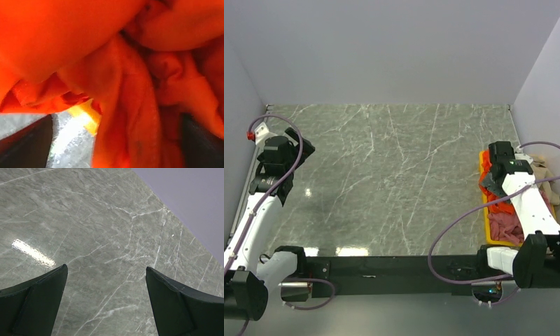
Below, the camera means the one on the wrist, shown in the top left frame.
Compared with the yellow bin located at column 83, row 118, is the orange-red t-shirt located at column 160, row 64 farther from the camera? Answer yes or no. no
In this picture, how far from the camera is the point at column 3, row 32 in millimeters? 106 millimeters
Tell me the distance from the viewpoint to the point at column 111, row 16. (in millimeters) 118 millimeters
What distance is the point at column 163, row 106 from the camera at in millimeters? 140 millimeters
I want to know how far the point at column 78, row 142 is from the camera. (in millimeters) 268 millimeters
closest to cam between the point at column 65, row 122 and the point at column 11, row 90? the point at column 11, row 90
